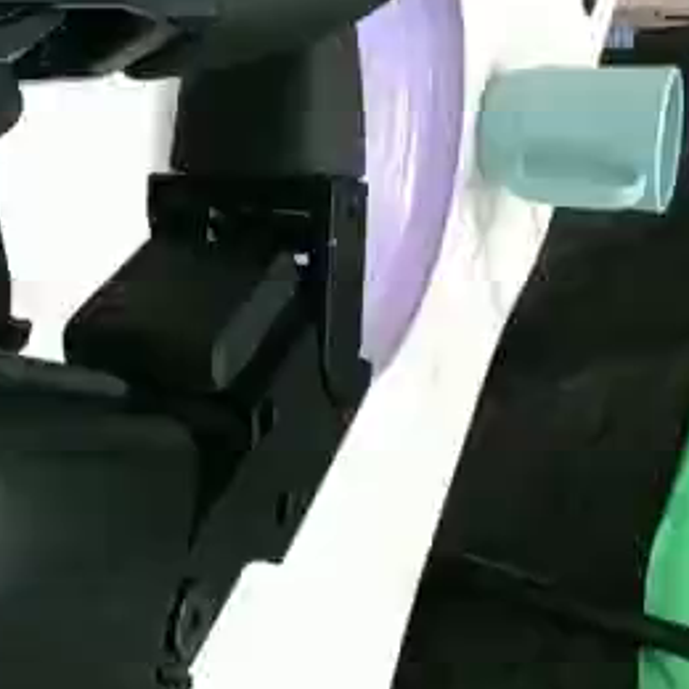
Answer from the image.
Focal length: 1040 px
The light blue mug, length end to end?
approximately 4.2 inches
